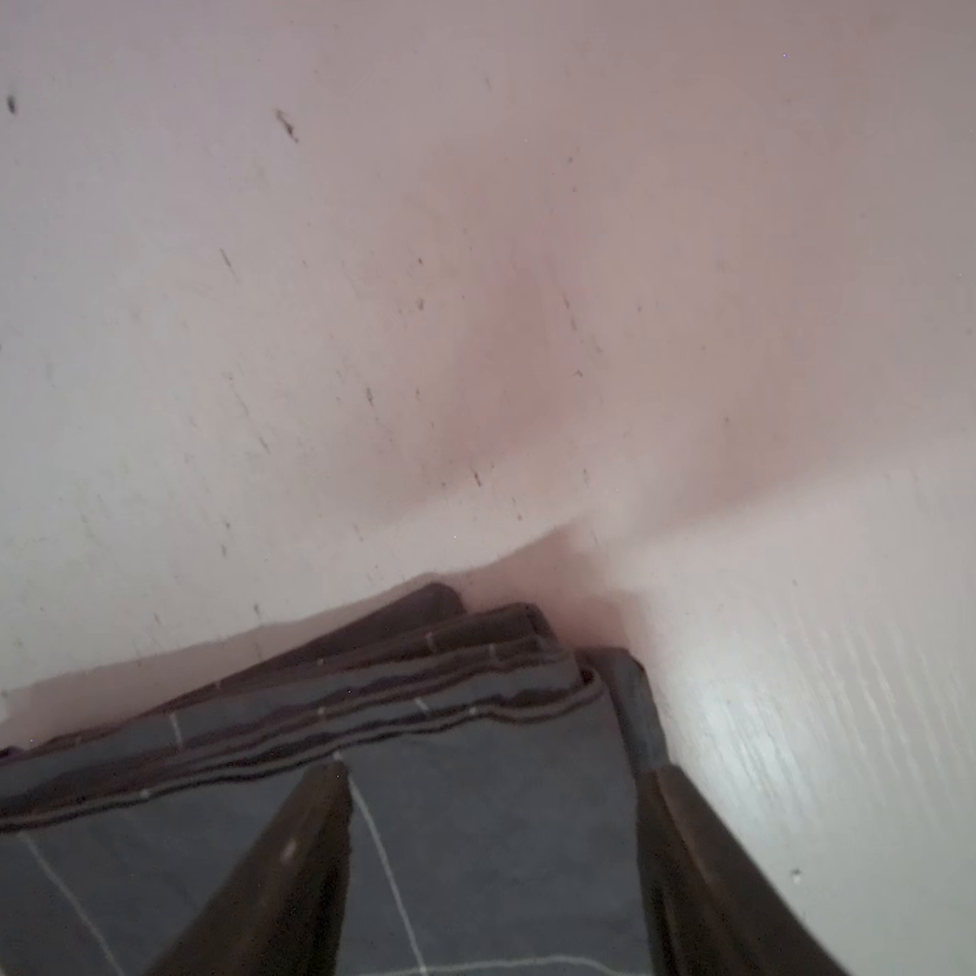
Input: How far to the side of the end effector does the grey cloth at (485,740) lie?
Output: That's 0.3 in to the left.
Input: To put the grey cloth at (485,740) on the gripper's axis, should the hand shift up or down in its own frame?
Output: Move down.
